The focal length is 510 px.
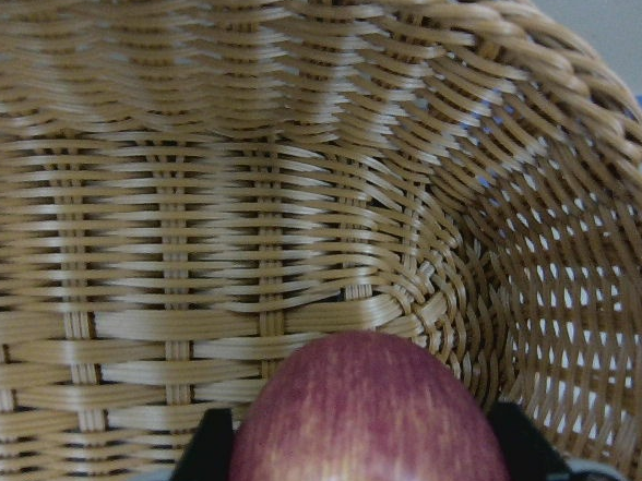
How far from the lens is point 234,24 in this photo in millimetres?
138

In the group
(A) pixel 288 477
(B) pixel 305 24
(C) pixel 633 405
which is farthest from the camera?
(C) pixel 633 405

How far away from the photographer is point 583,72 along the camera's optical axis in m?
0.135

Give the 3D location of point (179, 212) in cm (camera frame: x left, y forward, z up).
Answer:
(5.0, 17.8, 1.0)

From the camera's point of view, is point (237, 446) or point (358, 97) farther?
point (358, 97)

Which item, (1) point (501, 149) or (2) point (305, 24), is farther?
(1) point (501, 149)

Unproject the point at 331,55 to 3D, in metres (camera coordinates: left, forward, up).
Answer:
(-0.003, 0.148, 0.054)

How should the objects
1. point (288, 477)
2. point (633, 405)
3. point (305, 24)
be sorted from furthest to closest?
point (633, 405), point (305, 24), point (288, 477)

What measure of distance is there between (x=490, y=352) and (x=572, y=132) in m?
0.094

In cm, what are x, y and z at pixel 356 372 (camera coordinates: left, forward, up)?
(-0.9, 13.5, -3.5)

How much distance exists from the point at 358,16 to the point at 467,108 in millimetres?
45

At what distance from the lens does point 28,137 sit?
17.1 cm

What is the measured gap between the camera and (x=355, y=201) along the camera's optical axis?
18.7 centimetres

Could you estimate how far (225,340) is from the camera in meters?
0.184

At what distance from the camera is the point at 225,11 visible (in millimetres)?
135

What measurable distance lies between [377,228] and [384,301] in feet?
0.091

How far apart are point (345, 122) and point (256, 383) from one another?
0.099 metres

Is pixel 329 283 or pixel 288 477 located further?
pixel 329 283

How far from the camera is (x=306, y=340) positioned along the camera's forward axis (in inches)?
7.34

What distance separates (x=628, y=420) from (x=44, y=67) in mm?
211

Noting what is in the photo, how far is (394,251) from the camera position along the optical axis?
0.192m

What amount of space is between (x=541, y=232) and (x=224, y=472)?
0.423 ft

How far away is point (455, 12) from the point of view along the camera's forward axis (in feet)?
0.416
